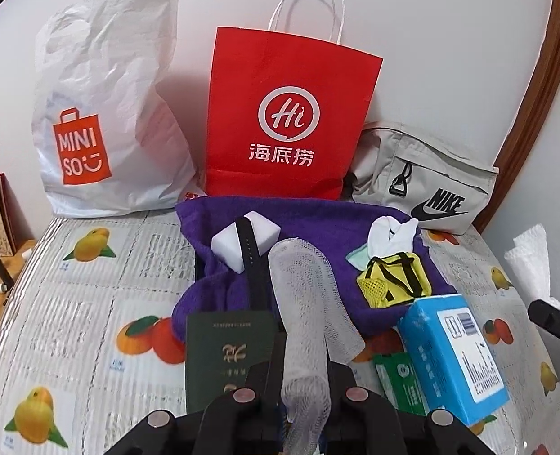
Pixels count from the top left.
Query: Depth of the white MINISO bag at pixel (109, 107) from the viewer in cm?
Result: 25.2 cm
Query: Estimate the camera's range to the cloth at pixel (530, 251). Report lengths in cm.
Result: 15.1 cm
Query: which one closer to camera, the blue box at pixel (455, 354) or the black strap at pixel (248, 242)?
Result: the blue box
Query: Work out whether the green booklet at pixel (226, 354) or the fruit-print cover at pixel (78, 300) is the more distant one.
Result: the fruit-print cover
Query: In this image, which is closer: pixel (253, 401) or the red paper bag at pixel (289, 116)?
Result: pixel (253, 401)
